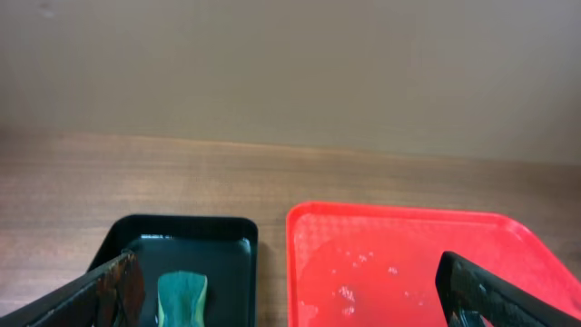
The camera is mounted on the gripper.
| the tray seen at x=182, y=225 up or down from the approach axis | Down. |
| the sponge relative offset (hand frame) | 115 millimetres left / 195 millimetres down / 147 millimetres forward. |
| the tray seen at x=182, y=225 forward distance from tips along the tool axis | 249 millimetres. |
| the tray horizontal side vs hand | Left. |
